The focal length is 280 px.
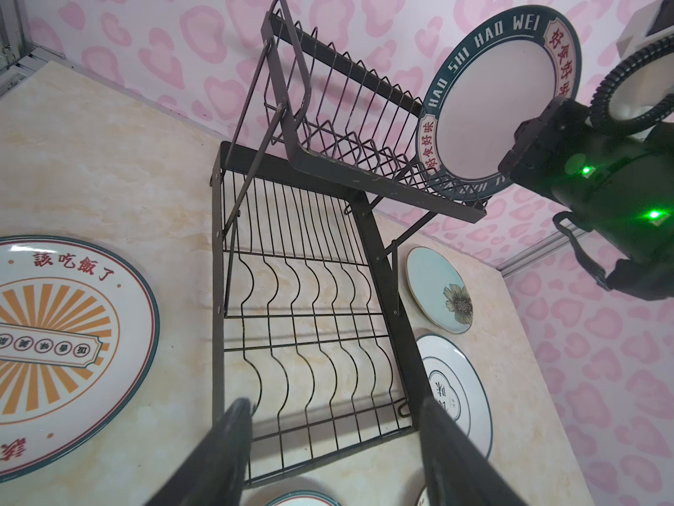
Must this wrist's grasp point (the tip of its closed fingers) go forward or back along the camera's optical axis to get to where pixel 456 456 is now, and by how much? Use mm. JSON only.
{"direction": "back", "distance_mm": 27}

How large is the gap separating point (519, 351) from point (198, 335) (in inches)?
29.20

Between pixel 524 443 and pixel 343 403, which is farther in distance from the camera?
pixel 524 443

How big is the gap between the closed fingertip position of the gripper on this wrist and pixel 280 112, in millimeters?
212

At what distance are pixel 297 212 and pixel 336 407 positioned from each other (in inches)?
12.24

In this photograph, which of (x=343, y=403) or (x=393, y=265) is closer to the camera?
(x=343, y=403)

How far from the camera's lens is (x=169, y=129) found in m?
0.473

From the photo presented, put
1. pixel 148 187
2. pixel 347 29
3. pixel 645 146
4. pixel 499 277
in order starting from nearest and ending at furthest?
pixel 645 146 < pixel 148 187 < pixel 347 29 < pixel 499 277

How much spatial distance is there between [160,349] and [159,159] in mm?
276

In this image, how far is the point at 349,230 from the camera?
58.6cm

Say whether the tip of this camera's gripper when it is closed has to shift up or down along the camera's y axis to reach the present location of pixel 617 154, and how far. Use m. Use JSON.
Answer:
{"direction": "up", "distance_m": 0.111}

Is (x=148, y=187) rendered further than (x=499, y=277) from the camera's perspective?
No

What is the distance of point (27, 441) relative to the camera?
225 millimetres

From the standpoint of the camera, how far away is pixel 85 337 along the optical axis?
0.280 meters

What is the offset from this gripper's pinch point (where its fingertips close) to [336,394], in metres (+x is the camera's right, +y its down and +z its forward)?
(0.000, 0.134, 0.298)

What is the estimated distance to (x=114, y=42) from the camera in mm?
438

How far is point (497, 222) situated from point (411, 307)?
15.62 inches

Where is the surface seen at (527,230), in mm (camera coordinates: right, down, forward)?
(543, -60, 808)

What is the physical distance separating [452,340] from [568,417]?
15.76 inches

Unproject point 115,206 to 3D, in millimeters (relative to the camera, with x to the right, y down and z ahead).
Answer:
(-288, -56, 364)

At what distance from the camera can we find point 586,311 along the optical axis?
0.729m

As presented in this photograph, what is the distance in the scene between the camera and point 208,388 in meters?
0.319

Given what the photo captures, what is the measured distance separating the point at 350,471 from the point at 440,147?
1.385 ft

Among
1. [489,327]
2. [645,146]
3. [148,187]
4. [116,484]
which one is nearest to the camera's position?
[645,146]

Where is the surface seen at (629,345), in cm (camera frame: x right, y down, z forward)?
(66.6, 19.6, 64.6)

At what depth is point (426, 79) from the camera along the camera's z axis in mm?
498

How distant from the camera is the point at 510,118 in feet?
1.133
